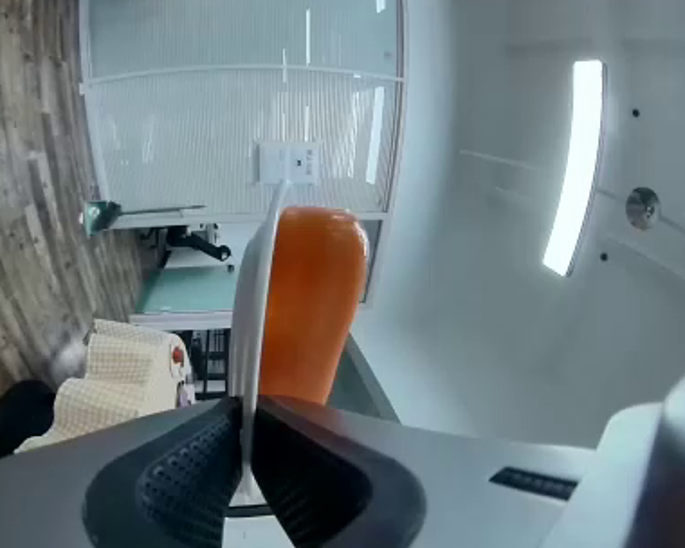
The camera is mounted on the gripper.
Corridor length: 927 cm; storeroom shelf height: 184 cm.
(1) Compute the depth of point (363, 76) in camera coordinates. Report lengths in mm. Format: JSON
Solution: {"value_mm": 1766}
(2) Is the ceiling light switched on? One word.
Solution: Yes
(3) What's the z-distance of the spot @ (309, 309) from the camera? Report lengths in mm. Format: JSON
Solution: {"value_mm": 114}
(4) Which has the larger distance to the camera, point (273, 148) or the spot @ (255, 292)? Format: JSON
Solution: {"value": "point (273, 148)"}
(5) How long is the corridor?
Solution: The corridor is 927 cm long.
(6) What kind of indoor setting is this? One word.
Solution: Office
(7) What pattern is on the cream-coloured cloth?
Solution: A checked grid pattern
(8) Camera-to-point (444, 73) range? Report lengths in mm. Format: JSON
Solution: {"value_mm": 1986}
